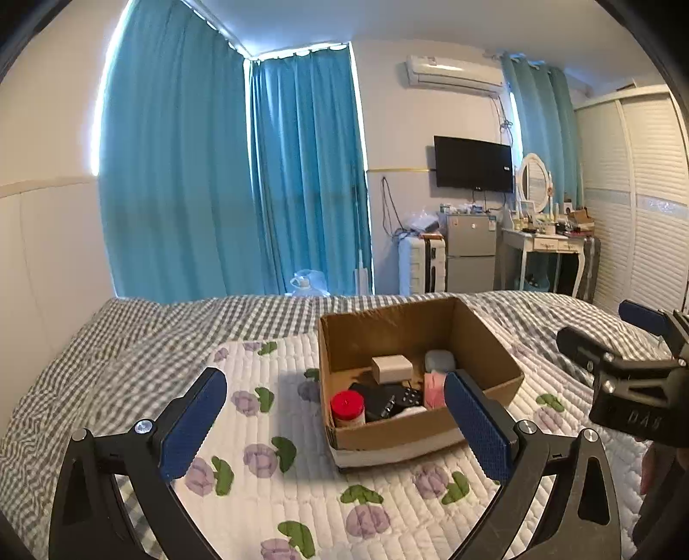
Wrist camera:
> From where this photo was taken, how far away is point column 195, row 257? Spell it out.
one hundred twenty-three centimetres
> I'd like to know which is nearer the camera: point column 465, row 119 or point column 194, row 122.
point column 194, row 122
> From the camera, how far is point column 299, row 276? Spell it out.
two hundred thirteen centimetres
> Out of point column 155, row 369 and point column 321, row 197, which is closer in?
point column 155, row 369
